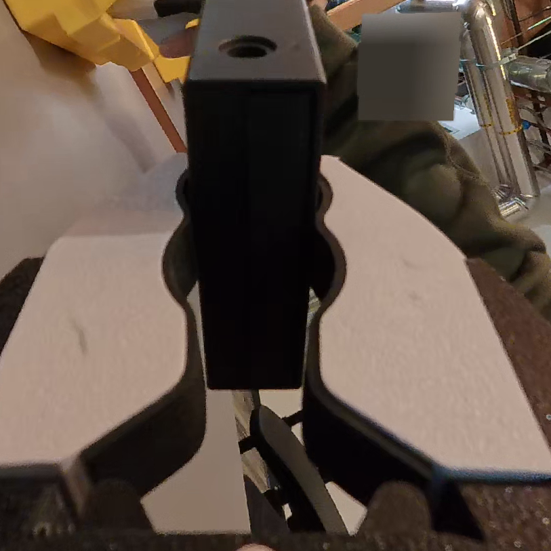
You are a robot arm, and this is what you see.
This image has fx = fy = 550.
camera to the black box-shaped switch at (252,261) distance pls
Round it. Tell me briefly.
4in.

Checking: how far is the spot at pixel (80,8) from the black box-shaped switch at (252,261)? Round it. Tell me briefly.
About 12in apart.

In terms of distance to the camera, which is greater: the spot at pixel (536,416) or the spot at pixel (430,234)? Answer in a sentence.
The farther one is the spot at pixel (430,234).

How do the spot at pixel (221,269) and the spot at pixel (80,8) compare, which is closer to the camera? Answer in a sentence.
The spot at pixel (221,269) sits closer.

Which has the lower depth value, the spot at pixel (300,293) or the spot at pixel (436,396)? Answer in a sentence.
The spot at pixel (436,396) is the nearer one.

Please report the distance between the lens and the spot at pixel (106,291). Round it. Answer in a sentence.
I'd say 3in.

